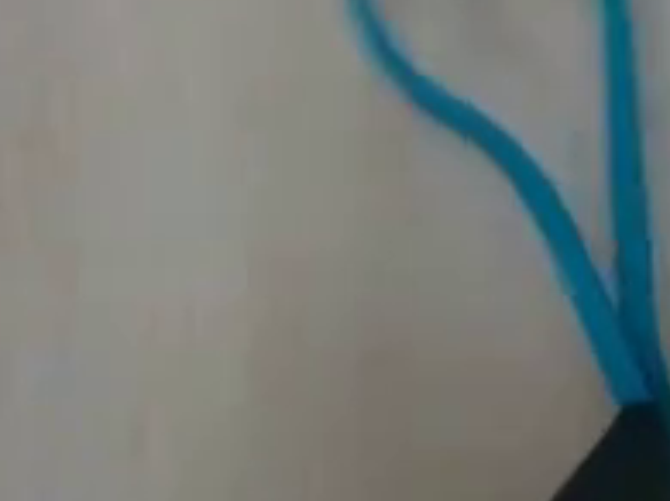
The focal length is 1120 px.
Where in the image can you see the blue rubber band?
[506, 152]

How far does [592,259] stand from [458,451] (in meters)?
0.02

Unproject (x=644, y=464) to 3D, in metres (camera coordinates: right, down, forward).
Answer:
(0.025, 0.017, 0.087)

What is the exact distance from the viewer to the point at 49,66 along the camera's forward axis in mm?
121

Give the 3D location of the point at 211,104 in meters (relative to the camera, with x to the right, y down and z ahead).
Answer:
(-0.012, -0.014, 0.116)

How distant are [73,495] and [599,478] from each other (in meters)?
0.05

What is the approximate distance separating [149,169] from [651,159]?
1.95 inches

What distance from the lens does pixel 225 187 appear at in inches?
4.51

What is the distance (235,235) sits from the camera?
11.4 centimetres

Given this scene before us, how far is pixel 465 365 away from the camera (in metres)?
0.11

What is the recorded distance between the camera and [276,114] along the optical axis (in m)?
0.11

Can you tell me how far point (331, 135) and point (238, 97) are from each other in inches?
0.40

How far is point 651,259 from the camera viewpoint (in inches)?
4.08

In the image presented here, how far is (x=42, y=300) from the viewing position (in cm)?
11.7

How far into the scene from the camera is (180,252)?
0.12 metres
